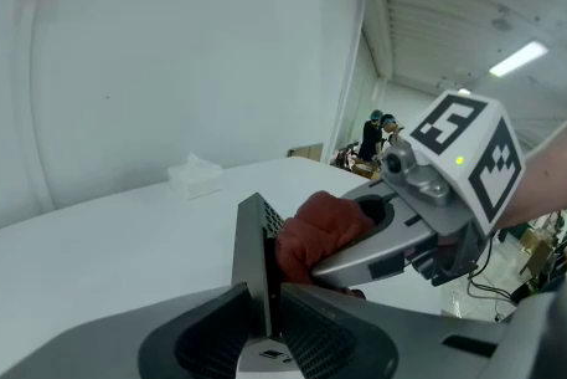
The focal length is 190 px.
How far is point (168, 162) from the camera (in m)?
0.512
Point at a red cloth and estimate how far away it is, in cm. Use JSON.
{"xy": [326, 221], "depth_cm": 13.7}
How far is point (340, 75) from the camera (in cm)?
135.6
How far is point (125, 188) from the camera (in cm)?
43.2
